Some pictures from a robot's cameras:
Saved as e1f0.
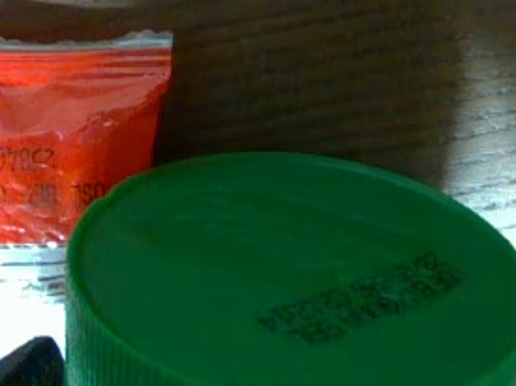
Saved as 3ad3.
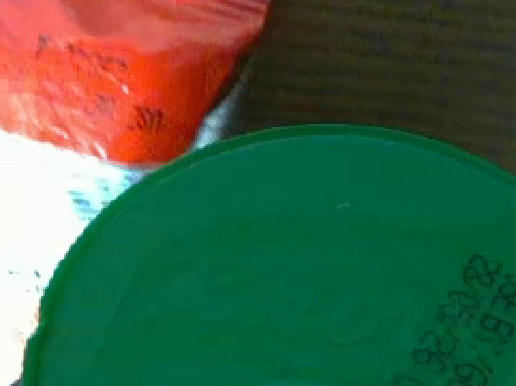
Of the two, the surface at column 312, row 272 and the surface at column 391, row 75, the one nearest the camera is the surface at column 312, row 272.
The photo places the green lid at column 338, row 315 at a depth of 6 cm.
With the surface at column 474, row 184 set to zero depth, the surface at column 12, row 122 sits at 3 cm.
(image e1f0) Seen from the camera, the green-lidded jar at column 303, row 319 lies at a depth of 7 cm.
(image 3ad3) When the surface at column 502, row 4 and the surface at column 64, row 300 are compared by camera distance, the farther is the surface at column 502, row 4.
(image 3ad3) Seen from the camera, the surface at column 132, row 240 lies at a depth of 7 cm.
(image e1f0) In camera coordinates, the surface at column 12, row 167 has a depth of 10 cm.
